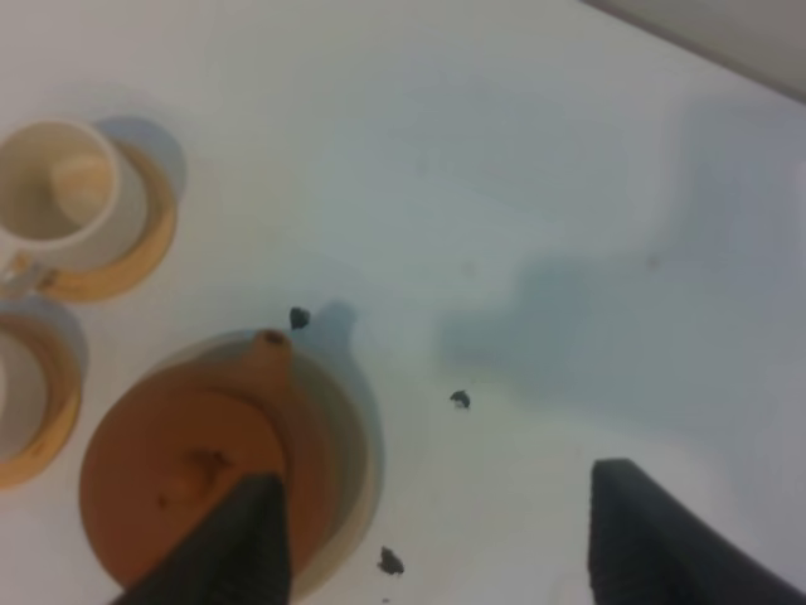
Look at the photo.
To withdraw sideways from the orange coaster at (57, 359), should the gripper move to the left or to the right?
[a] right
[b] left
[a]
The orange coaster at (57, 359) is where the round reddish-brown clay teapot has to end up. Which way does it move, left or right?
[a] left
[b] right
[a]
